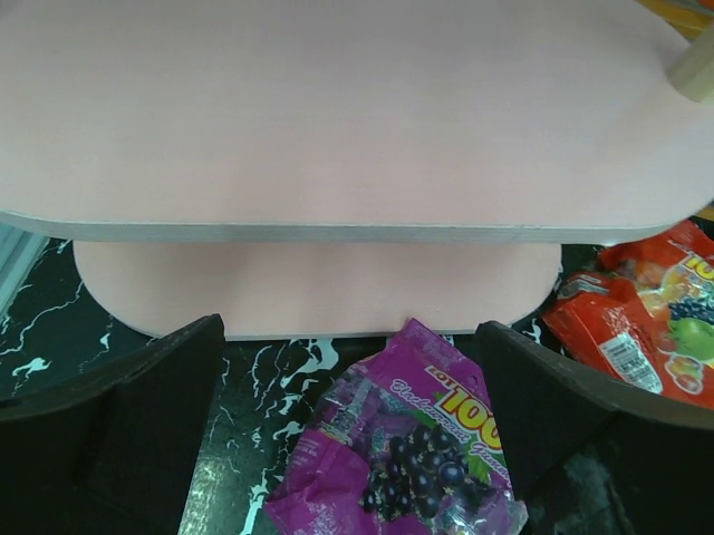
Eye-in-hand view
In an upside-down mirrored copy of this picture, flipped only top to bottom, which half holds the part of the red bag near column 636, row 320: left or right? Right.
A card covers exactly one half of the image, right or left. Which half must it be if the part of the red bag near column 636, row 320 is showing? Left.
